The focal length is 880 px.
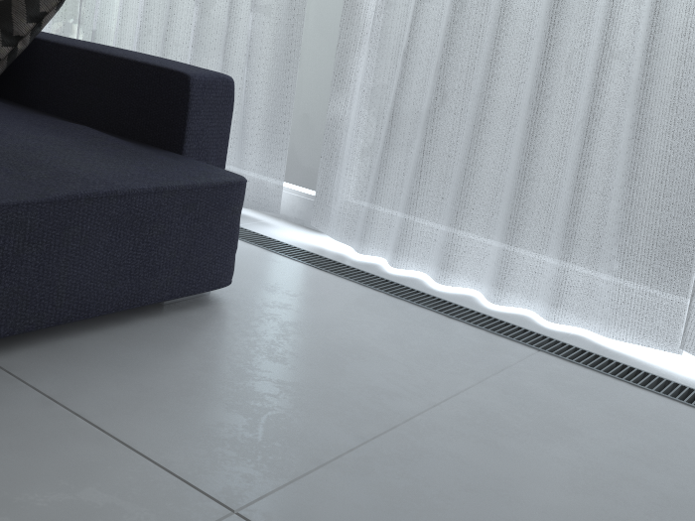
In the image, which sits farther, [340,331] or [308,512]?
[340,331]

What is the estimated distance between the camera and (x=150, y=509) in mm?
1229

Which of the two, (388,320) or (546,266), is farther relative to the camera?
(546,266)

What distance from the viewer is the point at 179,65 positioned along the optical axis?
2.21 m

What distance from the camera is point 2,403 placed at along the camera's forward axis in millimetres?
1434

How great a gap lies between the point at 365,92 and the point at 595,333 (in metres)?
0.90

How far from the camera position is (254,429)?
150 cm

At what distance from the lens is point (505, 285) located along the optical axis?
92.2 inches

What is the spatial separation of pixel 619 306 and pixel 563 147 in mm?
417

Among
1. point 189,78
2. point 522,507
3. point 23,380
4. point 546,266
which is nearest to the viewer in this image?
point 522,507

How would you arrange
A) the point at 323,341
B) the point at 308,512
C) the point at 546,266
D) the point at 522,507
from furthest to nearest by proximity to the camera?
1. the point at 546,266
2. the point at 323,341
3. the point at 522,507
4. the point at 308,512

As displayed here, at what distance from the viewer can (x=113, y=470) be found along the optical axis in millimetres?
1303

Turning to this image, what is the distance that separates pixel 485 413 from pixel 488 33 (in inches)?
42.2

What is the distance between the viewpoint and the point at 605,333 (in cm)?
223

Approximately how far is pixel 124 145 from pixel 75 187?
41cm

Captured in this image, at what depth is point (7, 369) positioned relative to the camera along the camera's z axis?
155 cm

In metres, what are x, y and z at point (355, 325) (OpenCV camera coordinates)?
(0.02, 0.15, 2.06)

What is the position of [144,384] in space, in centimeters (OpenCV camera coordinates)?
(-36, 22, 159)

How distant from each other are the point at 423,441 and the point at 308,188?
1473mm

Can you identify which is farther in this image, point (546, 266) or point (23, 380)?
point (546, 266)

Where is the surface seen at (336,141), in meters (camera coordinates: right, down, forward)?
(-0.03, -0.36, 2.63)

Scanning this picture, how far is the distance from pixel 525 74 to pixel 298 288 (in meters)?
0.82

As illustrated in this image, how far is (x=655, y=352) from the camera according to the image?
223cm
